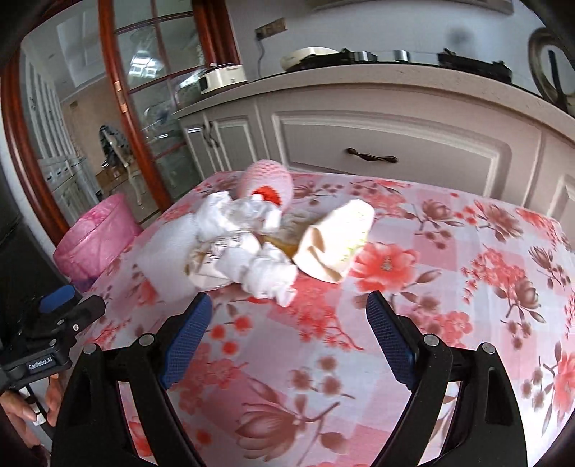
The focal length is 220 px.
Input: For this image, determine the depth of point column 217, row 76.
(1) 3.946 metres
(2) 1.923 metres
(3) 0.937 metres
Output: 3
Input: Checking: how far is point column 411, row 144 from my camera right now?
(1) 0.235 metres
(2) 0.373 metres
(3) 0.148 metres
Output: 2
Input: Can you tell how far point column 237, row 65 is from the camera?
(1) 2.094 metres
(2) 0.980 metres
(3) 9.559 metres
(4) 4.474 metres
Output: 2
